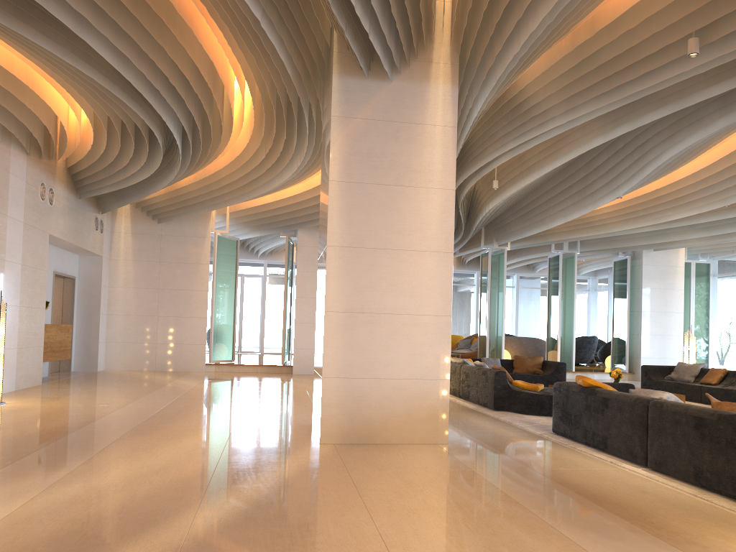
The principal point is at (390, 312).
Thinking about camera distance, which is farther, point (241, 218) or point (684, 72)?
point (241, 218)

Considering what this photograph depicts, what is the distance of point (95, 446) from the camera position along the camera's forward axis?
5.53m

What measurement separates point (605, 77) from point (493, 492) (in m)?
4.32

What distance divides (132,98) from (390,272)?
365 centimetres

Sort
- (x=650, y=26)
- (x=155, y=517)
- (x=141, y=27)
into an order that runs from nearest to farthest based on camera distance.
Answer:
(x=155, y=517)
(x=650, y=26)
(x=141, y=27)

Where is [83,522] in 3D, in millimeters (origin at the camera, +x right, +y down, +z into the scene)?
(-1634, 1120, 3399)

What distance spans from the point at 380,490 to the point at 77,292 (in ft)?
40.4

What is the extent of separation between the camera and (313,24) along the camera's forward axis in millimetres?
5914

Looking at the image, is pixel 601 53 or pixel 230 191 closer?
pixel 601 53

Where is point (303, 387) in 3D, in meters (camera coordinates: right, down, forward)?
(-1.61, 1.40, 11.90)

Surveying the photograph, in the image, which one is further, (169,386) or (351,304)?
(169,386)

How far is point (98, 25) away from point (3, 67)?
9.75 ft

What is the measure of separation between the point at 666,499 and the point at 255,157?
839 centimetres

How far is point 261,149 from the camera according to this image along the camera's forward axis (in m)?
10.1

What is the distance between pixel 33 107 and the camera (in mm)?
8401

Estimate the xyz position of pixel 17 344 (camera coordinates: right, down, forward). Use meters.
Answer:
(-5.75, 0.49, 9.85)

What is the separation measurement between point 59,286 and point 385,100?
10.5 metres

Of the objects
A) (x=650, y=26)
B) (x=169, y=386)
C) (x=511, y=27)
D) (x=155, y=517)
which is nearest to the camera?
(x=155, y=517)

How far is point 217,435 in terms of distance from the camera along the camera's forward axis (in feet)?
20.7

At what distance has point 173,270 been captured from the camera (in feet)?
50.1

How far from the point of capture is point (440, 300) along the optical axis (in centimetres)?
625

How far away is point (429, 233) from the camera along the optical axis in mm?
6241

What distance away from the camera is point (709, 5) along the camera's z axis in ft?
17.0
